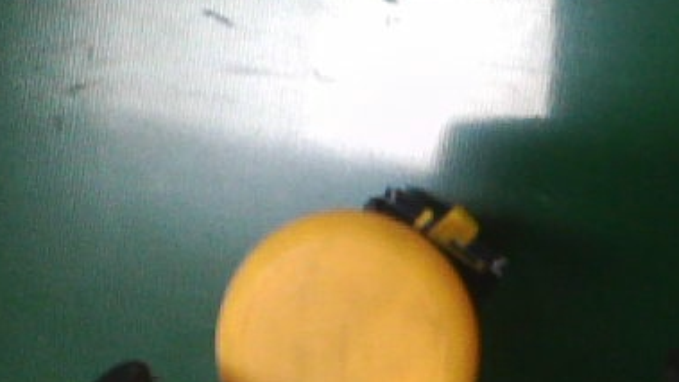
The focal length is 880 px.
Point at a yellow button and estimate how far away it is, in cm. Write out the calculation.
Position in the image: (348, 325)
Opposite edges: (217, 350), (477, 350)
Size in pixels = 477 - 217 = 260 px
Real size ≈ 3.7 cm
Depth = focal length · real size / size in pixels = 880 · 3.7 / 260 = 12.5 cm
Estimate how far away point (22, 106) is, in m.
0.208
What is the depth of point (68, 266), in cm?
20.6
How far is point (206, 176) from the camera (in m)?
0.202
